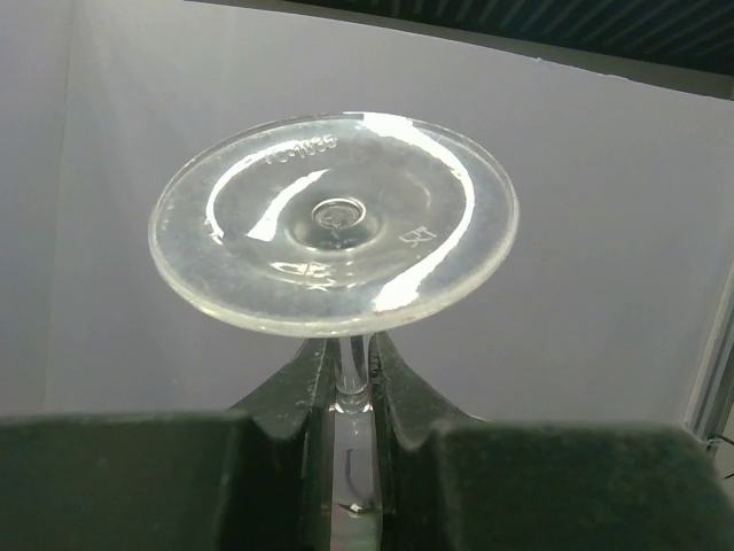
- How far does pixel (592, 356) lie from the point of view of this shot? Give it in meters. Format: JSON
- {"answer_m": 0.685}
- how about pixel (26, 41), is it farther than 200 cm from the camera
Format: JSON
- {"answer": false}
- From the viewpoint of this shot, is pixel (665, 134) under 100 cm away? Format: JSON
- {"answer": true}
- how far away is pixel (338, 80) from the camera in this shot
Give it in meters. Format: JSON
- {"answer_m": 0.629}
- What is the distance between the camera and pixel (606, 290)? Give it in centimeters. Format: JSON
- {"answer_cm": 66.7}
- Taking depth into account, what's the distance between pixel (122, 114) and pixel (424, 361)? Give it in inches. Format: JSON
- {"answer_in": 23.2}
